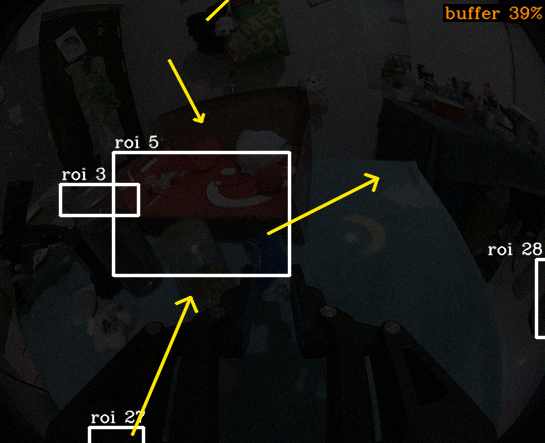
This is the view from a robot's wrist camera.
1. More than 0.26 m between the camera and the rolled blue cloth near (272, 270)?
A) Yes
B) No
B
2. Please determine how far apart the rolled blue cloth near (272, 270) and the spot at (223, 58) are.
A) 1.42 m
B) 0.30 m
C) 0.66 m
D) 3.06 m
A
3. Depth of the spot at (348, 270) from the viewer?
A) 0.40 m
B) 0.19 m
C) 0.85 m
B
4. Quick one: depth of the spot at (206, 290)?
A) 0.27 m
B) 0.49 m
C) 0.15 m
C
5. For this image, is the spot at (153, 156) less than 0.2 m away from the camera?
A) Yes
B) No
B
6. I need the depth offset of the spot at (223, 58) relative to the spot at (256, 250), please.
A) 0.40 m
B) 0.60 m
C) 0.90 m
C
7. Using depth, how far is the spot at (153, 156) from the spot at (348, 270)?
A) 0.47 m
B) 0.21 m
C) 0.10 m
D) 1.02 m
A
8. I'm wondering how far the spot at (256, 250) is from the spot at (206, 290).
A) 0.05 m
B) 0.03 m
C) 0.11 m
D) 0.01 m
A
